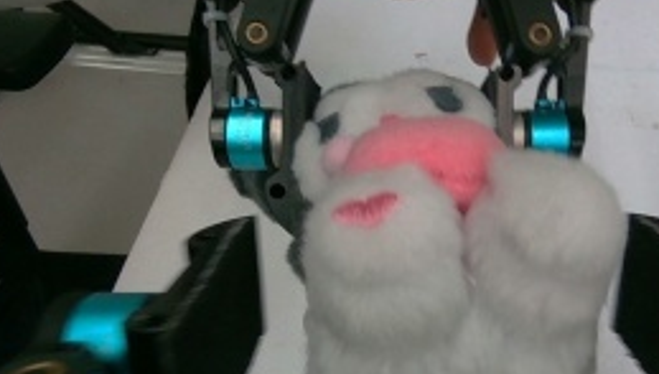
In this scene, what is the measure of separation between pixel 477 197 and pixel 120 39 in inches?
77.51

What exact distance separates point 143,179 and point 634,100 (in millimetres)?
1283

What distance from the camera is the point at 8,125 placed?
5.370 feet

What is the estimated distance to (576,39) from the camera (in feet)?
0.430

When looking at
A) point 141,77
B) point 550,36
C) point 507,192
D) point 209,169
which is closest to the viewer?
point 507,192

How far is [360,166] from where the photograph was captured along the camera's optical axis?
9.0 centimetres

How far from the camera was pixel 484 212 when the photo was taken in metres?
0.075

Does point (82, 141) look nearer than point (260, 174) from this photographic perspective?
No

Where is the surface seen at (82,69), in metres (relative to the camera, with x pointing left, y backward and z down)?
(0.754, -1.810, -0.356)

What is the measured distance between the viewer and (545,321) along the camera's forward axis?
0.229ft

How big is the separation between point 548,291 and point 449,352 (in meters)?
0.015

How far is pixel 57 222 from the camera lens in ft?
4.472

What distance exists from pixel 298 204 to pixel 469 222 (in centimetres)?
5.9

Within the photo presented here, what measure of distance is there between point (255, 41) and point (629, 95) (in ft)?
1.018

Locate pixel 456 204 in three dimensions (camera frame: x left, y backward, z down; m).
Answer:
(-0.019, -0.081, 0.003)

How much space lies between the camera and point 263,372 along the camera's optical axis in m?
0.240

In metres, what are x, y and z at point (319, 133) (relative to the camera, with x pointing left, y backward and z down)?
(0.002, -0.122, -0.011)

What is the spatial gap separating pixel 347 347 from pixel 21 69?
462 millimetres

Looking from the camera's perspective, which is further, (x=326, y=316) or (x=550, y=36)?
(x=550, y=36)

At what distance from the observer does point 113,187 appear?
1434 mm

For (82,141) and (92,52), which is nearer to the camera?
(82,141)

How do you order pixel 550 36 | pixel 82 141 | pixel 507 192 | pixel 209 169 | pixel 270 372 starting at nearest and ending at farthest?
pixel 507 192
pixel 550 36
pixel 270 372
pixel 209 169
pixel 82 141

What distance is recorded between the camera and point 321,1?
18.10 inches
